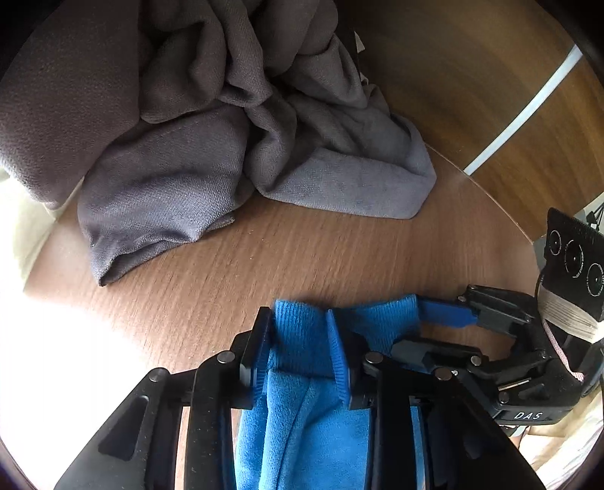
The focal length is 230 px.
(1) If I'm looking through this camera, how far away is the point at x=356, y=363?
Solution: 0.076 meters
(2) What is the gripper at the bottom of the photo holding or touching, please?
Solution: A piece of blue fabric
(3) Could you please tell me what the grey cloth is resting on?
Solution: The grey cloth is on the brown wood-grain surface.
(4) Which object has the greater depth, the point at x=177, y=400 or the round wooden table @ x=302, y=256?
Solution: the round wooden table @ x=302, y=256
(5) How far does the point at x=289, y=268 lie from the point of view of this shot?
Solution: 0.137 meters
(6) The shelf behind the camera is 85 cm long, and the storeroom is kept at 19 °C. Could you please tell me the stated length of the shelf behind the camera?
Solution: 85 cm
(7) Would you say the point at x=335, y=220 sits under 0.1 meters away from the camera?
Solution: no
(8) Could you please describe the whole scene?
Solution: A crumpled grey cloth lies on a brown wood-grain surface, with a piece of blue fabric nearer the bottom. Black gripper jaws reach in from the bottom and a second black gripper comes in from the right, both at the blue fabric. Bright light washes out the lower left.
